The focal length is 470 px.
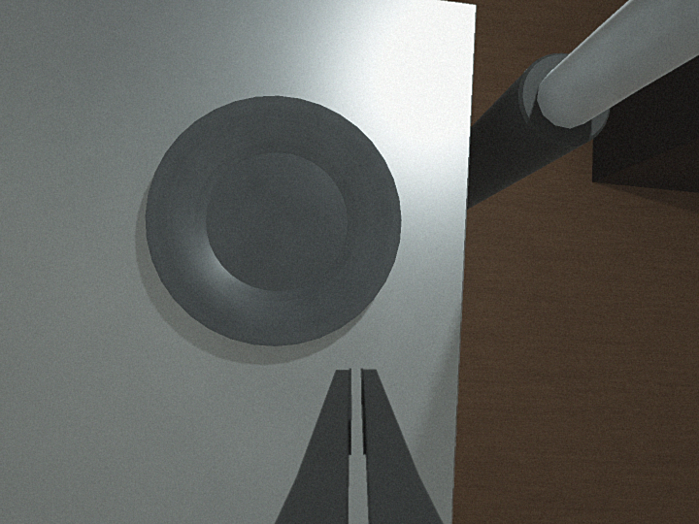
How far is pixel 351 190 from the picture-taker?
420 millimetres

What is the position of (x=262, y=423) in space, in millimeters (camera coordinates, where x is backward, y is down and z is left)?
(-402, 137, 74)

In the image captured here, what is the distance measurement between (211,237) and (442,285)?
0.209 meters

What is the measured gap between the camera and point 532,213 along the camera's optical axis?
1.450 meters

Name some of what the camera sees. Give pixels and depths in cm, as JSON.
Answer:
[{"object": "plate", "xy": [273, 220], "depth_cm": 41.4}]

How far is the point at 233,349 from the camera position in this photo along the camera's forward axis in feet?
1.327

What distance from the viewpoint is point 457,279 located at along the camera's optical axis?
43.0 cm

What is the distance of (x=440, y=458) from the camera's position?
415mm

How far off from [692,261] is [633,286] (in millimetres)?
220

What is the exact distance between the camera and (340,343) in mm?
414

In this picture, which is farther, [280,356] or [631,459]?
[631,459]

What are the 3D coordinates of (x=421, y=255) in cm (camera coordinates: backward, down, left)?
(-42.9, -0.6, -6.6)

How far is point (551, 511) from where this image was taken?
137.6 centimetres

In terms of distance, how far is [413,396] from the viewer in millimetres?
417

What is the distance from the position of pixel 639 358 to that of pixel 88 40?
159.4cm

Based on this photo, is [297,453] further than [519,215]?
No

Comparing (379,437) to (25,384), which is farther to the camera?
(25,384)

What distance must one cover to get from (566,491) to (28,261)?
1501 millimetres
